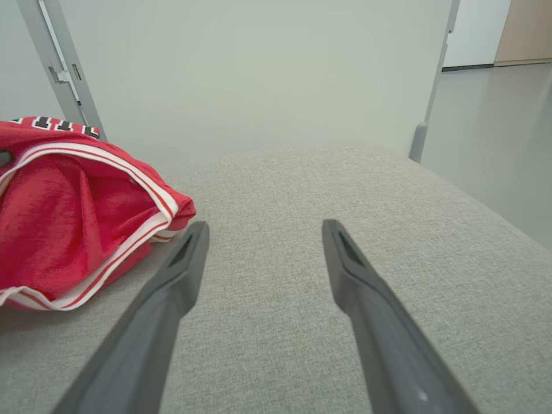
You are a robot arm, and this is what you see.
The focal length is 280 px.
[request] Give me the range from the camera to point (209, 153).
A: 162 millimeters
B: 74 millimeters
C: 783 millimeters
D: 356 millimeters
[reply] C
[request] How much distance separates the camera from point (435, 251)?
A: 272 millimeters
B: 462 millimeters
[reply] A
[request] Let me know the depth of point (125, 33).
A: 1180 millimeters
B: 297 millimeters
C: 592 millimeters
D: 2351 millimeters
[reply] C
